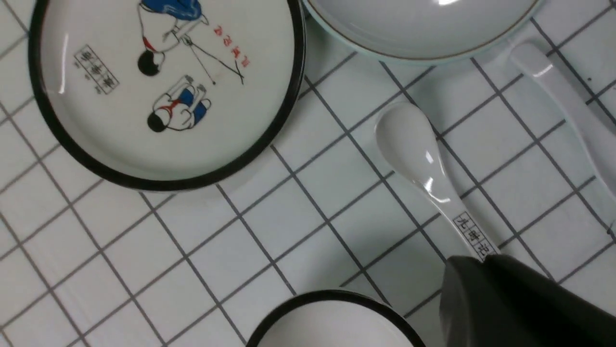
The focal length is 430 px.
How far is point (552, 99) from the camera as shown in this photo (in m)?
0.27

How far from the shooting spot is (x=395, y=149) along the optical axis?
0.28 m

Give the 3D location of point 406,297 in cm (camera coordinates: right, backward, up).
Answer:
(6.4, -29.0, -7.9)

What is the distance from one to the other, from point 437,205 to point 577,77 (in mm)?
124

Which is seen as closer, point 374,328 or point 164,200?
point 374,328

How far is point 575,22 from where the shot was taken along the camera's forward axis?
11.29 inches

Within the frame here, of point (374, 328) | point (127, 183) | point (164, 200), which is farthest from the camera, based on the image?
point (164, 200)

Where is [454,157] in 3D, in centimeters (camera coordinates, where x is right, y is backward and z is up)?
(9.7, -29.0, 1.4)

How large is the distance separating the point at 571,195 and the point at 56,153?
354 millimetres

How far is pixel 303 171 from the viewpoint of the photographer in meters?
0.30

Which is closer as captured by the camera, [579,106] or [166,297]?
[579,106]

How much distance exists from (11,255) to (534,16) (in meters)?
0.40

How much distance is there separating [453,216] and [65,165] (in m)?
0.27

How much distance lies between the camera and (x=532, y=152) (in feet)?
0.94

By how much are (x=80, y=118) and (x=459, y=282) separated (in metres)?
0.28

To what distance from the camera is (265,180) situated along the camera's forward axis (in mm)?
300

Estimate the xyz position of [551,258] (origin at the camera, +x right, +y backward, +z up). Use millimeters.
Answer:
(157, -283, -52)

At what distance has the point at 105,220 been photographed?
12.16 inches

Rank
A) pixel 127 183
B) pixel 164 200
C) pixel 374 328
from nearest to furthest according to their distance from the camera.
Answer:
pixel 374 328 → pixel 127 183 → pixel 164 200

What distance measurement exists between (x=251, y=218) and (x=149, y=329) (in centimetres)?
10.5

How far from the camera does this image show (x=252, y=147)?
27.9cm

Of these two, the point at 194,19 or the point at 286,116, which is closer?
the point at 286,116

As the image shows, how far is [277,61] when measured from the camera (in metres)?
0.29
